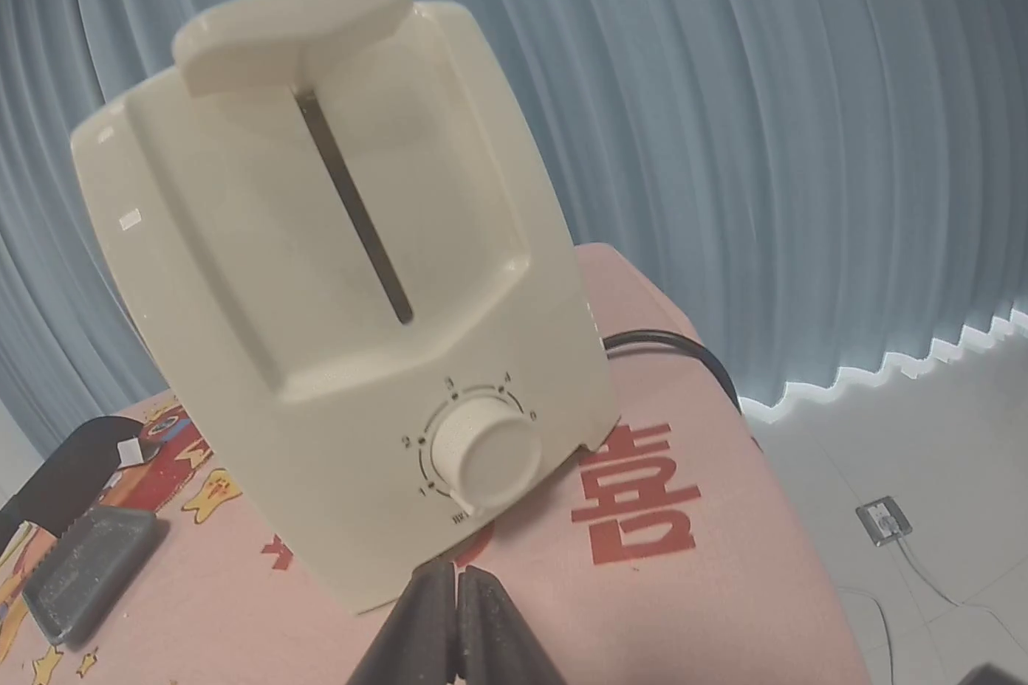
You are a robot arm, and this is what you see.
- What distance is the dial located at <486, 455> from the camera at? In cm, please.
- 10.0 cm
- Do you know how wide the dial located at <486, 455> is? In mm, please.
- 28 mm
